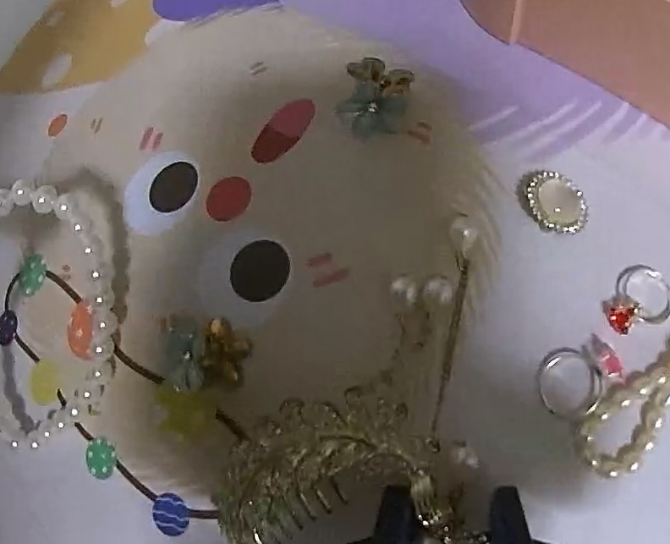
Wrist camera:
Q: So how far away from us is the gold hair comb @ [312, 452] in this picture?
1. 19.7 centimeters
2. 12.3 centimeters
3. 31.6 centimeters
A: 2. 12.3 centimeters
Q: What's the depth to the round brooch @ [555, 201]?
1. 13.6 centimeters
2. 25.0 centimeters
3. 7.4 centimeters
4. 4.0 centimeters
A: 1. 13.6 centimeters
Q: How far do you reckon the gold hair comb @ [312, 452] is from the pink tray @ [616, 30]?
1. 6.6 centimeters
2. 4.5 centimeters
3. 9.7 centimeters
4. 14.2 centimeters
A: 4. 14.2 centimeters
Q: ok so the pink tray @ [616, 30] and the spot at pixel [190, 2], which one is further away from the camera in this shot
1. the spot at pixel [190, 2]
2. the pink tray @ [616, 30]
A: 1. the spot at pixel [190, 2]
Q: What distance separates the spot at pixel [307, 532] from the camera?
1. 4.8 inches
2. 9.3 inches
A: 1. 4.8 inches
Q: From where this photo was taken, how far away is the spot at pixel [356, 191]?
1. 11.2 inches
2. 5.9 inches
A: 2. 5.9 inches
